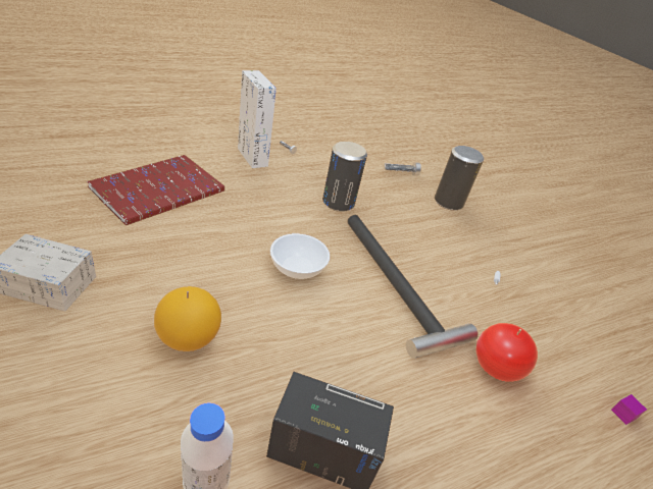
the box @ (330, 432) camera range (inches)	18.3
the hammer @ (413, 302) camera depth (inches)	28.1
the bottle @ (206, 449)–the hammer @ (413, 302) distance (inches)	15.6
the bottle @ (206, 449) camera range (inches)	16.3
